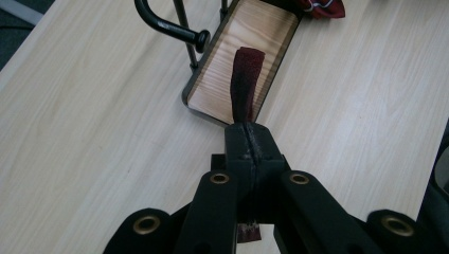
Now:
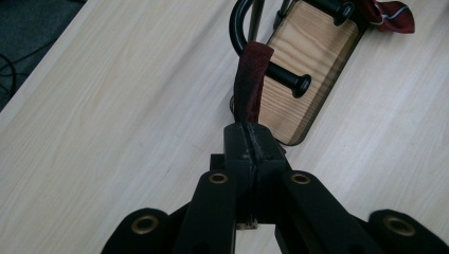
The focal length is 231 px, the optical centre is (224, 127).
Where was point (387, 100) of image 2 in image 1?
[332, 79]
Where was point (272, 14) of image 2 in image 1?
[217, 13]
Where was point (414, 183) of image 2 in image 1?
[367, 153]
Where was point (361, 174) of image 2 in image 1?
[317, 151]
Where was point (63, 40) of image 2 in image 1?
[18, 56]
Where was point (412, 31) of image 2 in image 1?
[344, 15]
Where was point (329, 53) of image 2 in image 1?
[274, 42]
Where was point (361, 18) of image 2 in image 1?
[296, 8]
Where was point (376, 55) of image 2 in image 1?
[317, 41]
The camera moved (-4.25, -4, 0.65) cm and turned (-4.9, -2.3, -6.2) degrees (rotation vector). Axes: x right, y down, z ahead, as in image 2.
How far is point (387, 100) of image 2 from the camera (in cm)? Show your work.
Match in image 1: (332, 79)
Lens distortion: small
Corrected for the turn = (332, 79) rotated by (4.9, 2.3, 6.2) degrees = (352, 70)
Shift in x = 352 − 387 = -35 px
Pixels from centre = 352 − 224 = 128 px
Depth = (focal length × move right − pixels from centre × move ahead) / shift = (231 × (-4.25) − 128 × 0.65) / (-35) = (-981.75 − 83.2) / (-35) = -1064.95 / (-35) = 30.4 cm
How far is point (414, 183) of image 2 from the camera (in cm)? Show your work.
Match in image 1: (367, 153)
Lens distortion: small
Corrected for the turn = (367, 153) rotated by (4.9, 2.3, 6.2) degrees = (376, 150)
Shift in x = 376 − 414 = -38 px
Pixels from centre = 376 − 224 = 152 px
Depth = (focal length × move right − pixels from centre × move ahead) / shift = (231 × (-4.25) − 152 × 0.65) / (-38) = (-981.75 − 98.8) / (-38) = -1080.55 / (-38) = 28.4 cm
